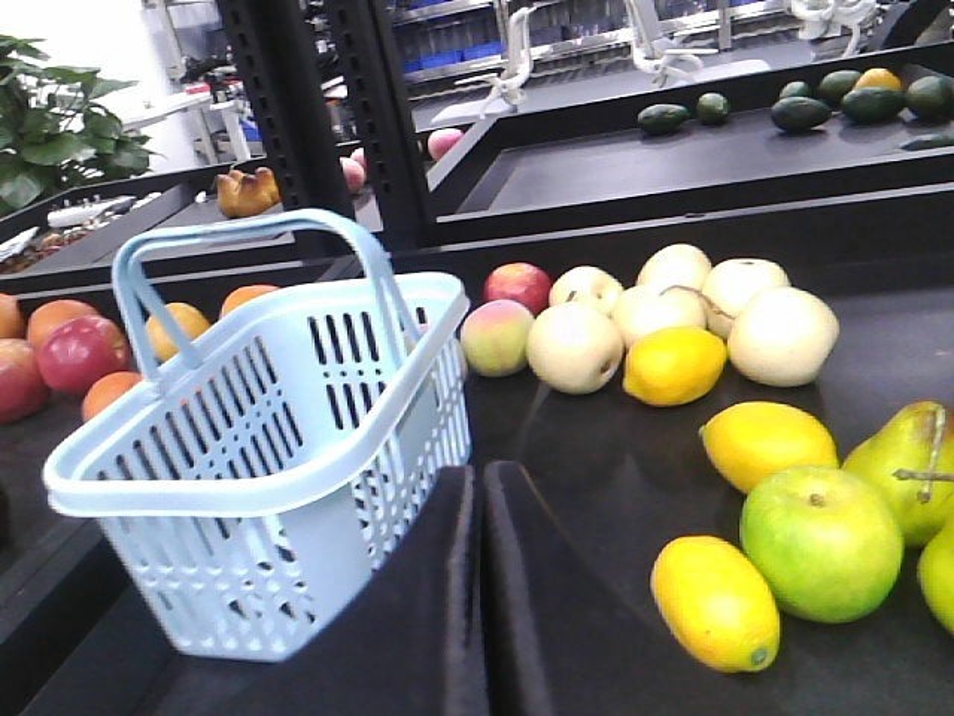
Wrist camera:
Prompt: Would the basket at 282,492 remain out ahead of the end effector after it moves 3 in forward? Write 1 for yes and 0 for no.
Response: 1

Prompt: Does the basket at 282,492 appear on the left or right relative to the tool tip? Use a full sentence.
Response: Measured against the claw, the basket at 282,492 lies left.

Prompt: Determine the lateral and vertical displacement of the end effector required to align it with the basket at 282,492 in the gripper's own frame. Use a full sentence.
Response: The gripper should go 3.5 in to the left and 5.0 in down.

